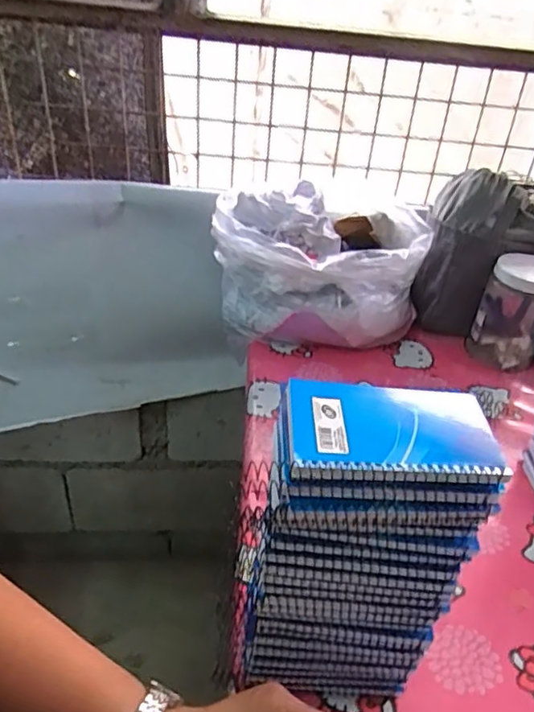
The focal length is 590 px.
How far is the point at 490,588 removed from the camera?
0.560 m

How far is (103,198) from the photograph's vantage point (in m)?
0.975

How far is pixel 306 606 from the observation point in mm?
406

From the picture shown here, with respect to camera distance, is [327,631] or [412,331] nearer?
[327,631]

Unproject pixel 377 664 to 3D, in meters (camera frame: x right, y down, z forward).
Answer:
(0.087, 0.242, 0.443)

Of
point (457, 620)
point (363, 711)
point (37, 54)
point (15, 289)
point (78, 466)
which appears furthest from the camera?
point (78, 466)

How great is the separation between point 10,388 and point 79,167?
396mm

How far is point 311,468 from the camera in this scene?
0.337 m

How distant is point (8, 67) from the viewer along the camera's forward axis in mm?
893

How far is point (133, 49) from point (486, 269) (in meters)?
0.664

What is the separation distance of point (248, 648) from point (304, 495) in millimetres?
179

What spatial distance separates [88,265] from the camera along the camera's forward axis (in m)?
1.021

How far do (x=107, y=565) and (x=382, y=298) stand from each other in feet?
2.986

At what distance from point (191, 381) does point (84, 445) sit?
0.855ft

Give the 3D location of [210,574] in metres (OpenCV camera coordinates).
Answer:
(-0.130, 0.508, 1.337)

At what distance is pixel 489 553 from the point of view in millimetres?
589

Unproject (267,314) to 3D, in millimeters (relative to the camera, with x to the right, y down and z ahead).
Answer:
(2, -59, 875)

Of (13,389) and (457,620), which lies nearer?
(457,620)

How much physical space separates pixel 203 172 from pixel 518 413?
2.050 feet

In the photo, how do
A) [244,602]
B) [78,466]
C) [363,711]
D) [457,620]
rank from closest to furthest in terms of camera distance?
[244,602], [363,711], [457,620], [78,466]

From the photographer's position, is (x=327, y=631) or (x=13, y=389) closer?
(x=327, y=631)

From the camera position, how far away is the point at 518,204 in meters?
0.866

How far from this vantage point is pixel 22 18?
831mm
